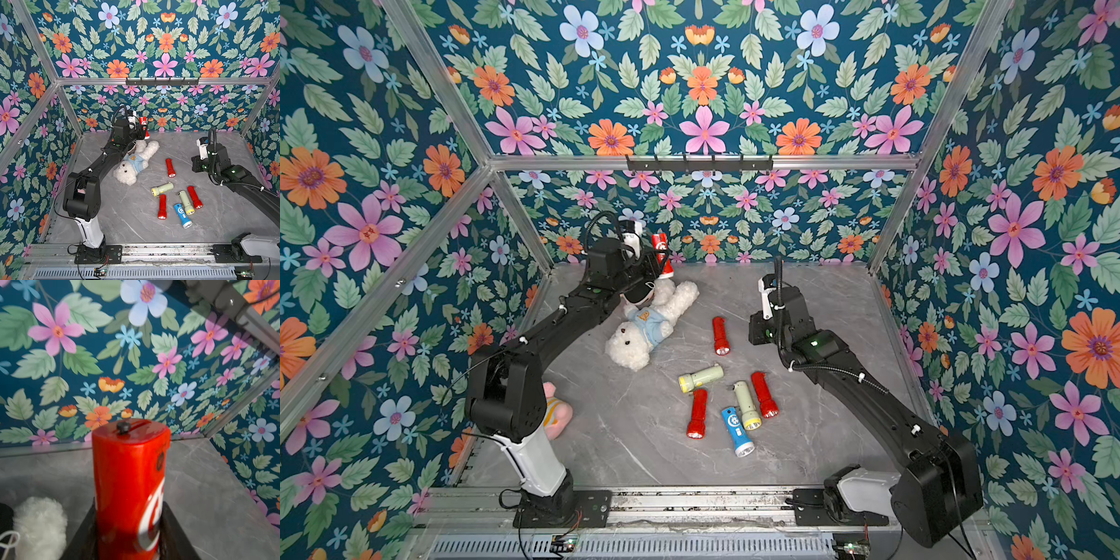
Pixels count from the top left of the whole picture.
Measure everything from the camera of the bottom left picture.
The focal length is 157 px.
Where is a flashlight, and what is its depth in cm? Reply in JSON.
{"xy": [128, 474], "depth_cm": 6.1}
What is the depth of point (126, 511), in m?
0.065
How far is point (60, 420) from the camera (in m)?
0.364
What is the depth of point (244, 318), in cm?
30.6
